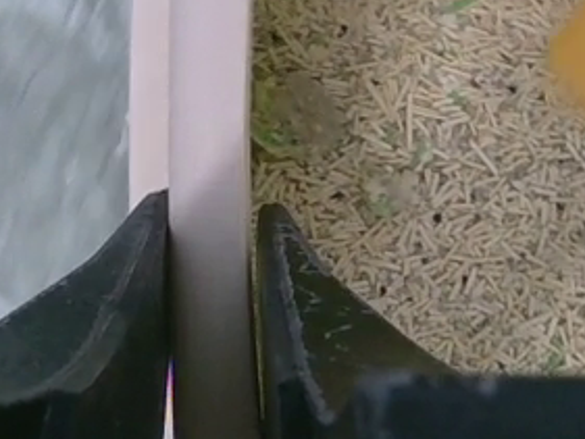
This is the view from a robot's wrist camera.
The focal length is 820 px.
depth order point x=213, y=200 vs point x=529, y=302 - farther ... point x=529, y=302
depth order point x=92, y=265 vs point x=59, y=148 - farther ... point x=59, y=148
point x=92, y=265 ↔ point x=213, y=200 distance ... 2.1 cm
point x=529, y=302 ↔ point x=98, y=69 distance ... 15.7 cm
